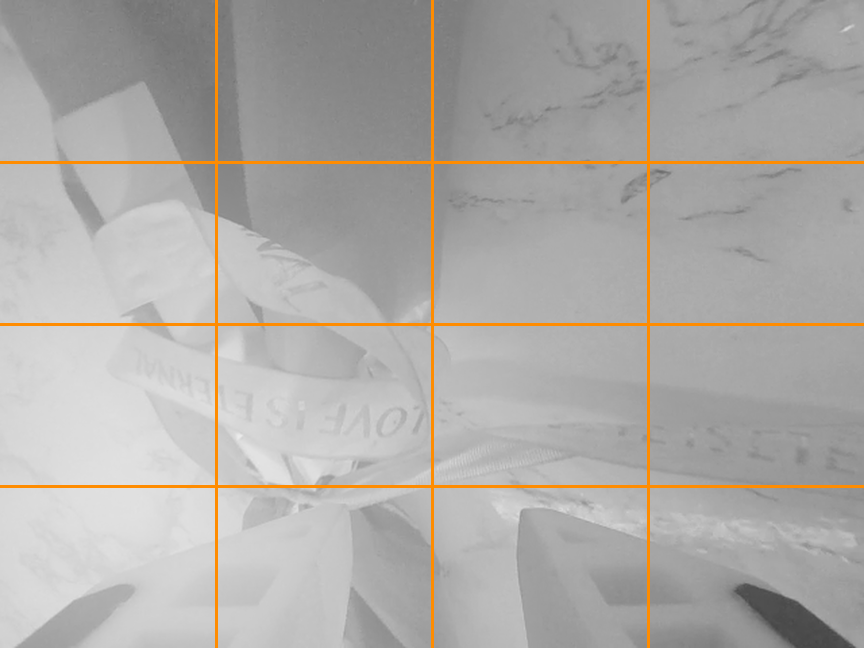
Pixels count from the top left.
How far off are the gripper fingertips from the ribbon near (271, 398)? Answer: The straight-line distance between the gripper tips and the ribbon near (271, 398) is 0.075 m.
